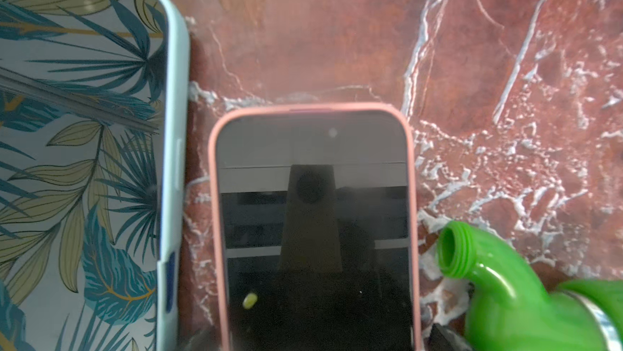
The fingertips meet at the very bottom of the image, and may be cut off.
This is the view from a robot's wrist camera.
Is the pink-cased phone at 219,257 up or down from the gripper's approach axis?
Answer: You'd move up.
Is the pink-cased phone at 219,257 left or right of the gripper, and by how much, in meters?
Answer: About 0.040 meters left, I think.
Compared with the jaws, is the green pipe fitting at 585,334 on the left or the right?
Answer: Going by the photo, right.
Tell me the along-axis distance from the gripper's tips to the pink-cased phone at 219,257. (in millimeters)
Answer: The pink-cased phone at 219,257: 10 millimeters.
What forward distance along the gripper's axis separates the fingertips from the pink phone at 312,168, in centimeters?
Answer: 2.4 centimeters ahead.
